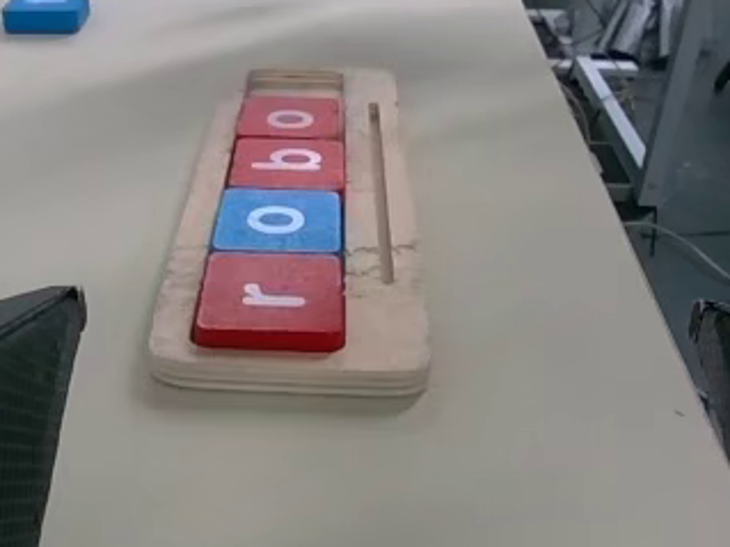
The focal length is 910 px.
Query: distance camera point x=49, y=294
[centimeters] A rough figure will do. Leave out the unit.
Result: 10
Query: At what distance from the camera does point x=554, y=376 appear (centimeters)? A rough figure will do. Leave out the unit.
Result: 21
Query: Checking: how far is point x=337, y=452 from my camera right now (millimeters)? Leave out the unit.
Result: 184
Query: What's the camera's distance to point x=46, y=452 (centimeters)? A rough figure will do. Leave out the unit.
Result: 9
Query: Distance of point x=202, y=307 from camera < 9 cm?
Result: no
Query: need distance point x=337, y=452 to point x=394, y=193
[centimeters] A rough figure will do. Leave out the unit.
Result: 9
